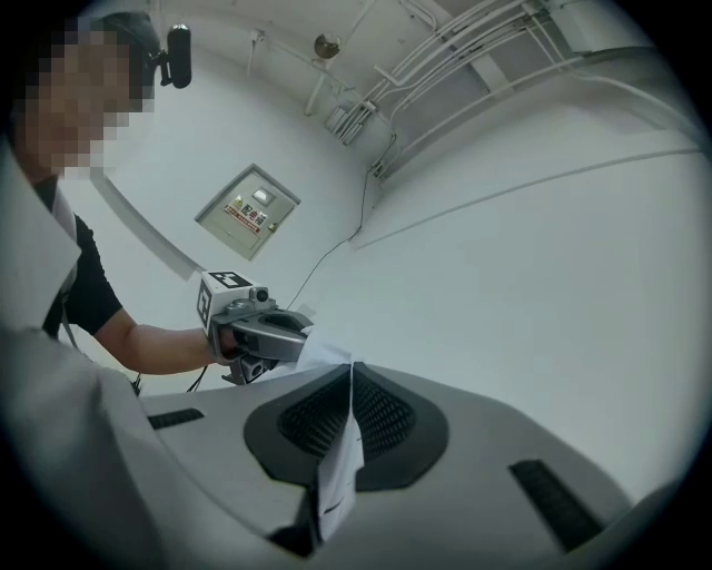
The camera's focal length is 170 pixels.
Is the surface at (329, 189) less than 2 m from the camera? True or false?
True

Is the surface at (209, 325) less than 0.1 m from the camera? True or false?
False

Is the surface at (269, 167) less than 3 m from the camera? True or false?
True

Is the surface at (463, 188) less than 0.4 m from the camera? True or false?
False

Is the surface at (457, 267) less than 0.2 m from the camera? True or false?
False

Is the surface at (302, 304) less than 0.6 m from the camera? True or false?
False

